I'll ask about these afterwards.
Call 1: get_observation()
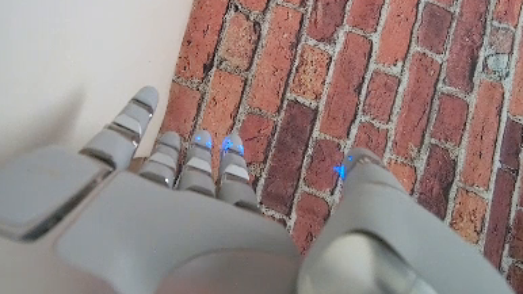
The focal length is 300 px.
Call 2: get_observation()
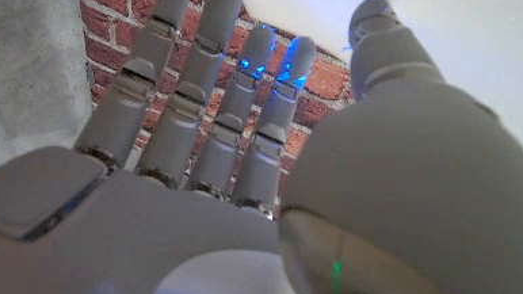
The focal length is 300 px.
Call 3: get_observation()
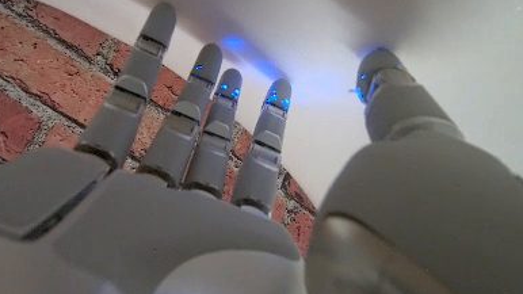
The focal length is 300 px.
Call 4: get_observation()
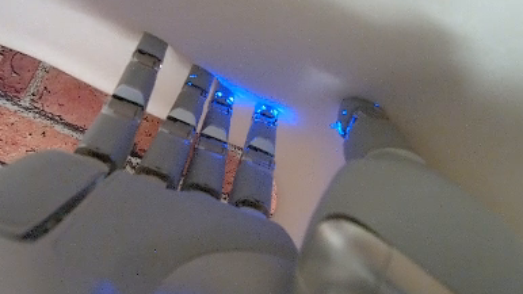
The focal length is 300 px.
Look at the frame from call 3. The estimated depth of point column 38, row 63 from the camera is 30.5 cm.
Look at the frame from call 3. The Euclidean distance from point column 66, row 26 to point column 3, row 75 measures 8.3 cm.
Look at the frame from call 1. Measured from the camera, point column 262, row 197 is 53.3 cm away.
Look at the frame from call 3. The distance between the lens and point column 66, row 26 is 31.4 cm.
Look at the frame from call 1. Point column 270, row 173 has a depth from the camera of 53.6 cm.
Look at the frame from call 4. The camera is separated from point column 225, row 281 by 5.9 cm.
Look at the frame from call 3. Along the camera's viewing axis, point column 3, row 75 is 29.2 cm out.
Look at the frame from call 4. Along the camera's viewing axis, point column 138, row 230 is 6.0 cm out.
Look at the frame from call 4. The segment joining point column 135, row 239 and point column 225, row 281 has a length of 1.9 cm.
